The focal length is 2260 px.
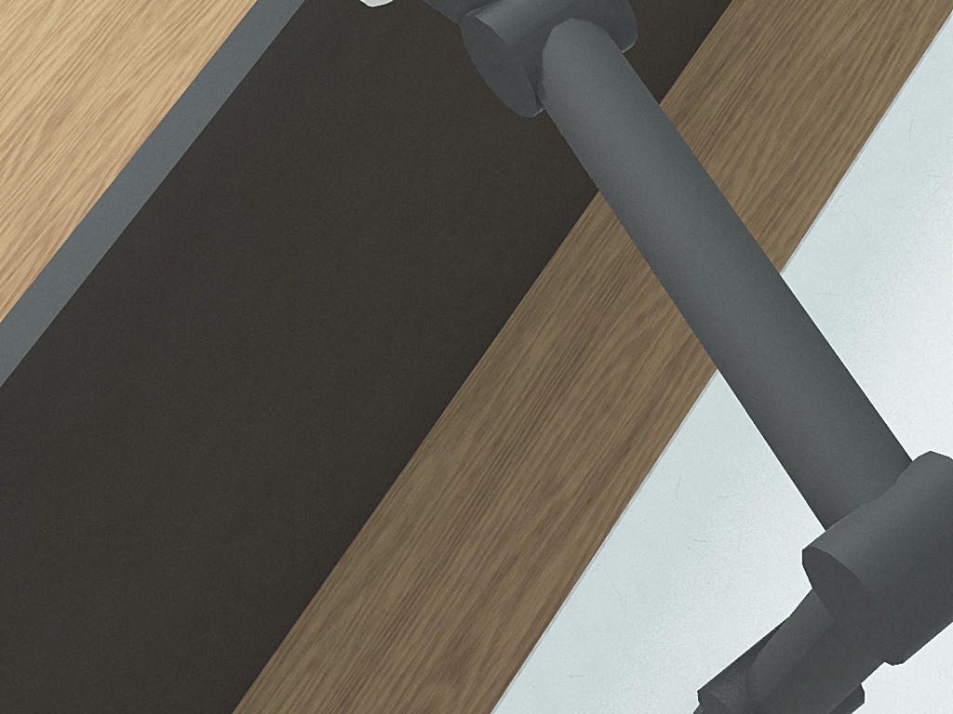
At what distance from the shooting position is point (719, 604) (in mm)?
1206

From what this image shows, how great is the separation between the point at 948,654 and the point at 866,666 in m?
0.330

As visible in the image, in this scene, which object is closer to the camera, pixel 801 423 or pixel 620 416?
pixel 801 423

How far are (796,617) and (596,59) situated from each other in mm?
244

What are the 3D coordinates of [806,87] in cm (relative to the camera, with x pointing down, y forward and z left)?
(-24.7, 206.9, -30.2)

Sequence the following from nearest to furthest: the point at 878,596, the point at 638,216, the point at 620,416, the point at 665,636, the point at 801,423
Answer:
the point at 878,596 → the point at 801,423 → the point at 638,216 → the point at 665,636 → the point at 620,416

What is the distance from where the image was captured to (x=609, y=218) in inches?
79.41

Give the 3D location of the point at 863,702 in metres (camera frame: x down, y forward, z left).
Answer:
(0.160, 1.044, -0.179)

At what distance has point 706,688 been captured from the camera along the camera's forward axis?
1.035 m

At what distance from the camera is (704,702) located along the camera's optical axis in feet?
3.439

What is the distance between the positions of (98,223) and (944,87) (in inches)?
20.69

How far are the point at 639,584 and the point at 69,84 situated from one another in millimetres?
1038

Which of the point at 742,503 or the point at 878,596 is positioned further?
the point at 742,503

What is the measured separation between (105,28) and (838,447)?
1.401 metres

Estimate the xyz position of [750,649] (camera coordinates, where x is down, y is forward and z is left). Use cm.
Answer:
(13.6, 104.9, -12.7)

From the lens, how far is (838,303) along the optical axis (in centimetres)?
127.4

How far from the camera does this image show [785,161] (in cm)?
204.0

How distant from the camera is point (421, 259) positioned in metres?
1.604

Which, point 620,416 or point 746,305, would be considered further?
point 620,416

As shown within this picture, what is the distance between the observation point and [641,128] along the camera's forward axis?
3.000 feet

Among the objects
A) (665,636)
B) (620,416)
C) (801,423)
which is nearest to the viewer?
(801,423)

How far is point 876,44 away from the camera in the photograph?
2.088m

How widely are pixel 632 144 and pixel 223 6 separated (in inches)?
49.05
